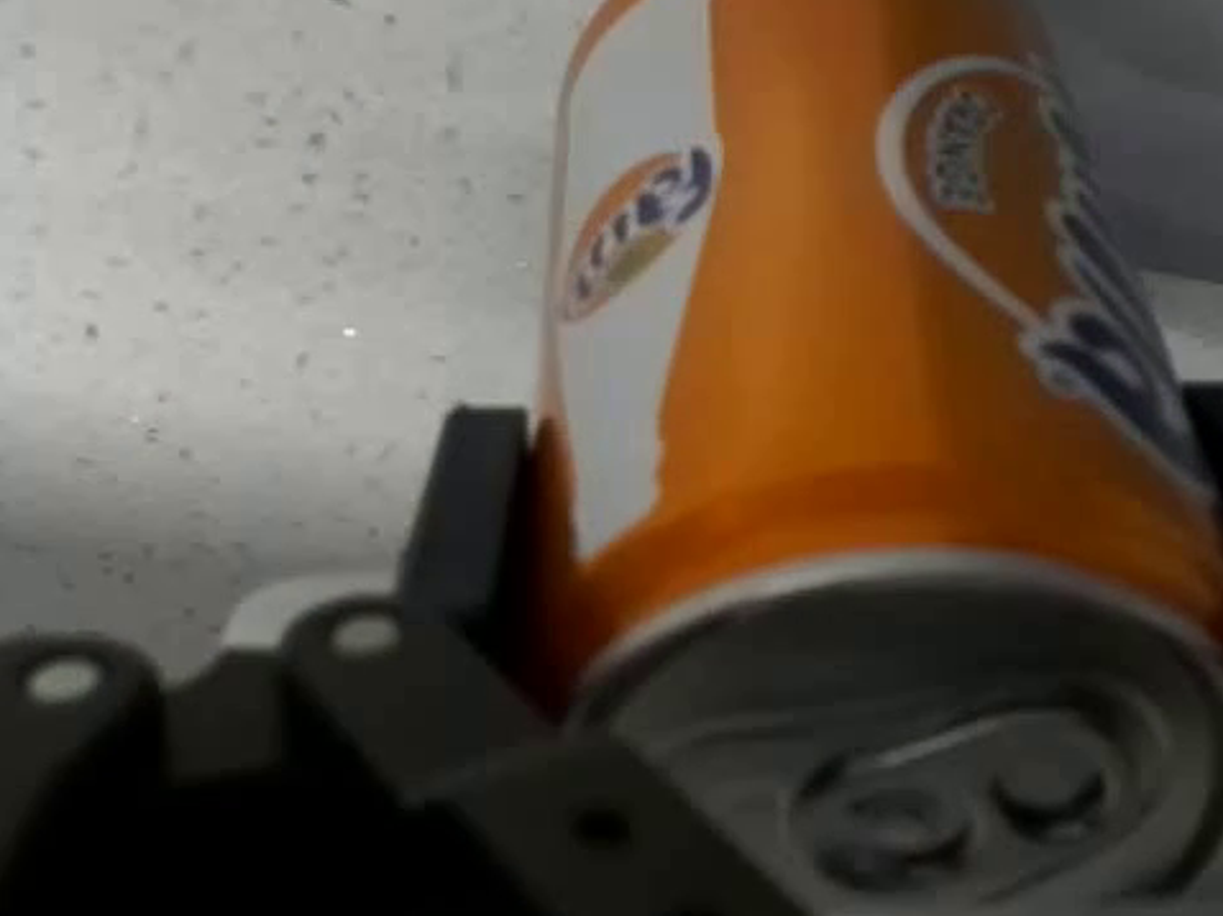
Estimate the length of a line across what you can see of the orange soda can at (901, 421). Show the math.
Physical size ≈ 5.3 cm
Opposite edges: (536, 496), (1170, 366)
Size in pixels = √((1170 - 536)² + (496 - 366)²) = 647 px
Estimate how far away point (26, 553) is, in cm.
34.5
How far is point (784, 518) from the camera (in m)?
0.132
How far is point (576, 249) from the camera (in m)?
0.174
